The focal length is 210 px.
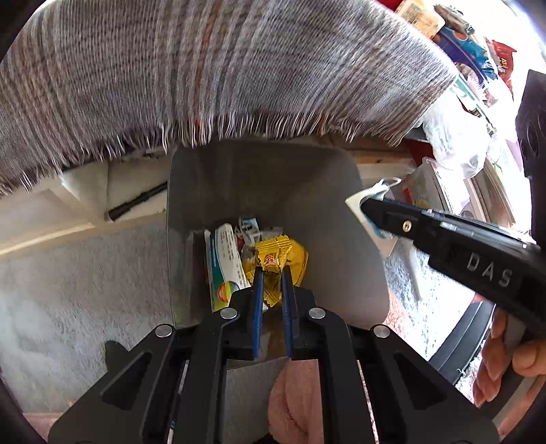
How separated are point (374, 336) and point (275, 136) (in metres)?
0.182

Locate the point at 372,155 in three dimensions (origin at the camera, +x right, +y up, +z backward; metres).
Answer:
(0.247, 0.161, -0.468)

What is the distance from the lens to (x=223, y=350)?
0.061 meters

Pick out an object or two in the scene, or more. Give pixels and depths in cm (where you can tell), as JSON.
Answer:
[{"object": "carpet", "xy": [85, 290]}, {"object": "small yellow candy wrapper", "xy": [271, 259]}, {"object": "green-and-white carton", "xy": [225, 263], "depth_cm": 25.8}, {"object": "grey bin", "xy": [341, 239], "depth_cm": 24.0}]

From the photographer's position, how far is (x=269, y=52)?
10.1 cm

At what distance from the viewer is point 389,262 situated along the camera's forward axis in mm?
472

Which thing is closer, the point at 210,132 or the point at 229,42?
the point at 229,42

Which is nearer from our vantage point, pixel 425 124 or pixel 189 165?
pixel 189 165

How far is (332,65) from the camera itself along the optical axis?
12.1 centimetres

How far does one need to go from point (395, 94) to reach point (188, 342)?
10.07 inches

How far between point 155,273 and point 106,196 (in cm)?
15.8

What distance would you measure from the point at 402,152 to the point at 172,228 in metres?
0.639

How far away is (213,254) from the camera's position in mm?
274

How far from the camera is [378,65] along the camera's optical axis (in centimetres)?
12.2

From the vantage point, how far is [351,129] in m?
0.211

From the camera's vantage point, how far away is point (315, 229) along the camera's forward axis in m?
0.287

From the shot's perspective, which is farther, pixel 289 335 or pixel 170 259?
pixel 170 259

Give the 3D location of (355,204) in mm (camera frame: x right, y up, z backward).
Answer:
(51, 10, -124)
